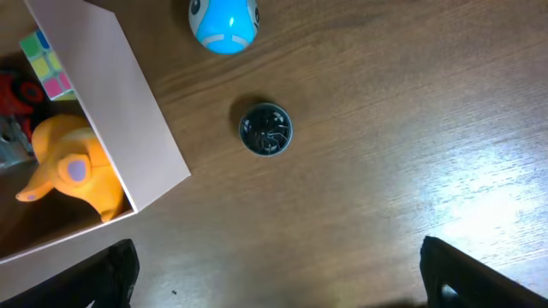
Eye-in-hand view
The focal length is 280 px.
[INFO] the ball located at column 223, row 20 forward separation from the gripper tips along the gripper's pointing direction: 0.171 metres
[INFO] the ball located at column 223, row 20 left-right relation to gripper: left
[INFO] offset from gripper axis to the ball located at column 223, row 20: 0.040 metres to the left / 0.076 metres up
